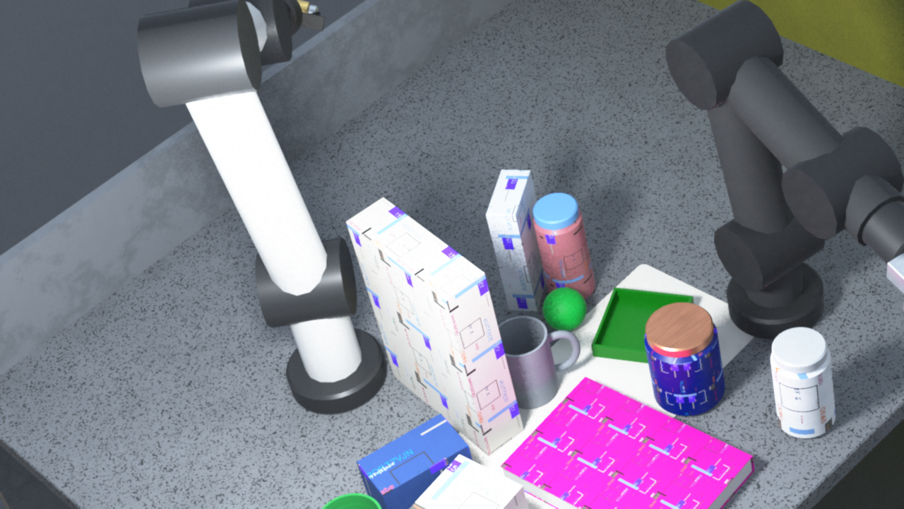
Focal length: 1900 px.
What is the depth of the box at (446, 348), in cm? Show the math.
Real size ≈ 31.1 cm
Endpoints: (404, 213), (477, 447)
Apparent size = √((477 - 404)² + (447 - 213)²) = 245 px
Depth = focal length · real size / apparent size = 1900 · 31.1 / 245 = 241.2 cm
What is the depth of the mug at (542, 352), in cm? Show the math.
Real size ≈ 10.5 cm
Endpoints: (534, 318), (554, 397)
Apparent size = √((554 - 534)² + (397 - 318)²) = 81 px
Depth = focal length · real size / apparent size = 1900 · 10.5 / 81 = 246.3 cm
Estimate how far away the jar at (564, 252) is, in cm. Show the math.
Real size ≈ 12.9 cm
Endpoints: (552, 194), (571, 287)
Apparent size = √((571 - 552)² + (287 - 194)²) = 95 px
Depth = focal length · real size / apparent size = 1900 · 12.9 / 95 = 258.0 cm
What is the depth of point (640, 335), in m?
2.436
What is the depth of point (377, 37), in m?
2.856
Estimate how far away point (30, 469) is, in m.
2.504
